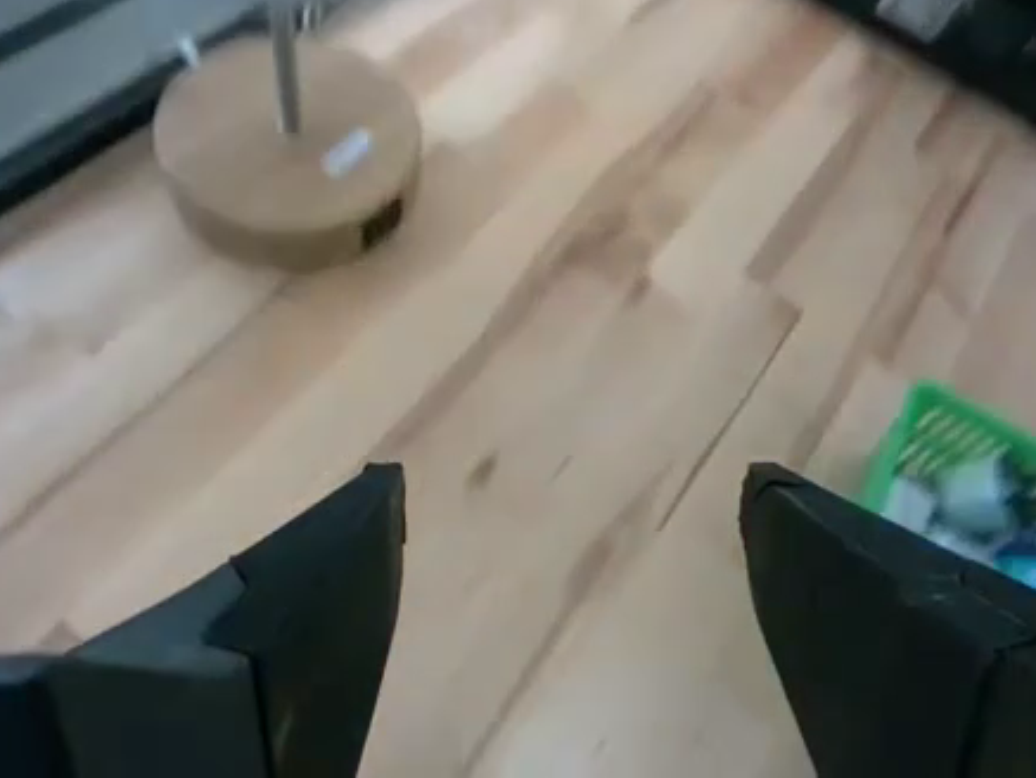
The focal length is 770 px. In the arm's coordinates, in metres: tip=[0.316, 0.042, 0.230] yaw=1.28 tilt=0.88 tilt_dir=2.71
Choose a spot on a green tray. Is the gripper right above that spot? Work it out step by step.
Green tray: at (944, 432)
Spot straight below the gripper: (439, 693)
Gap right in the image ≈ 0.238 m
Gap up in the image ≈ 0.117 m
Image right, in the arm's axes = (cos(yaw), sin(yaw)) = (cos(1.28), sin(1.28)) = (0.287, 0.958)
Image up, in the arm's axes = (-sin(yaw), cos(yaw)) = (-0.958, 0.287)
Move = gap right × image right + gap up × image up = 0.238 × (0.287, 0.958) + 0.117 × (-0.958, 0.287) = (-0.044, 0.262) m
Target = tip + move = (0.316, 0.042) + (-0.044, 0.262) = (0.272, 0.304) m
Length of the move = √((-0.044)² + 0.262²) = 0.266 m
Lined up (within 0.02 m)? 0.266 ≥ 0.02, so no
